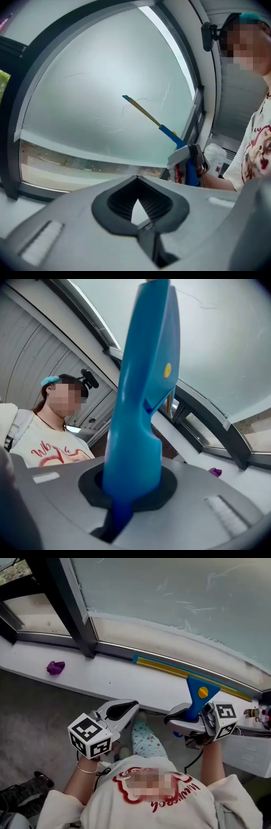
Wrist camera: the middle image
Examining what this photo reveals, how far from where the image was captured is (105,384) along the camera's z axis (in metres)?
1.971

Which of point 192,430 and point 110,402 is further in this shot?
point 110,402

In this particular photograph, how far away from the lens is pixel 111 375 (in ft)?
5.264

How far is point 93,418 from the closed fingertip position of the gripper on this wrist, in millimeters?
2216

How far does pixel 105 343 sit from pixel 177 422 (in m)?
1.790

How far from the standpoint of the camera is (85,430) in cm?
252.8

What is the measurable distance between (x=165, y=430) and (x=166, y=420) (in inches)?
7.10

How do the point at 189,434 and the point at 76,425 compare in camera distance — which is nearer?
the point at 189,434

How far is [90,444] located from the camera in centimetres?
279.8

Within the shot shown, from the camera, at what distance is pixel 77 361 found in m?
1.159

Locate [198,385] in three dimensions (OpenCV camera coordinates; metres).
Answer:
(0.407, -0.182, 0.429)

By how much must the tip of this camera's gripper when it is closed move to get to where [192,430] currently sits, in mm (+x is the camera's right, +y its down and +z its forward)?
(969, 227, 1083)

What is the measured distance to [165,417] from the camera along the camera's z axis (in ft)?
4.636

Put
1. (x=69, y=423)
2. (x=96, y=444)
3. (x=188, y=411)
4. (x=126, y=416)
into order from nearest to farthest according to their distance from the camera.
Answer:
(x=126, y=416) < (x=188, y=411) < (x=69, y=423) < (x=96, y=444)

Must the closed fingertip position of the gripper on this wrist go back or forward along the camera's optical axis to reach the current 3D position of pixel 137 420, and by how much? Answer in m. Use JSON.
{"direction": "back", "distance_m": 0.052}

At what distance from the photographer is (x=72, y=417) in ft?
6.283

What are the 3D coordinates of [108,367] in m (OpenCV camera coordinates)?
(-0.545, -0.947, 1.421)

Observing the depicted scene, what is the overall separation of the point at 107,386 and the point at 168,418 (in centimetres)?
174.2

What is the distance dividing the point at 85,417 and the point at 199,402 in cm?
273.9

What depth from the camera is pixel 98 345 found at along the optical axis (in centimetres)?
99.6

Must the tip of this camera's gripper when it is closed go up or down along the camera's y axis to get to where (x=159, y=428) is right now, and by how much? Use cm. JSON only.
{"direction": "down", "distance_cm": 20.2}

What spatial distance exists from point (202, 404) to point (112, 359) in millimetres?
1623

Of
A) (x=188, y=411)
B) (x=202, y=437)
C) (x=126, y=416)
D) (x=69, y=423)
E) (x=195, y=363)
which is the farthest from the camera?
(x=69, y=423)

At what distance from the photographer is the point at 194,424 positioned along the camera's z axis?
3.959ft

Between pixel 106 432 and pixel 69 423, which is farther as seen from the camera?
pixel 106 432

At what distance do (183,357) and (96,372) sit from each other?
1589 mm

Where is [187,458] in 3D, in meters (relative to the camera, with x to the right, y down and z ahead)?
(0.857, 0.717, 1.108)
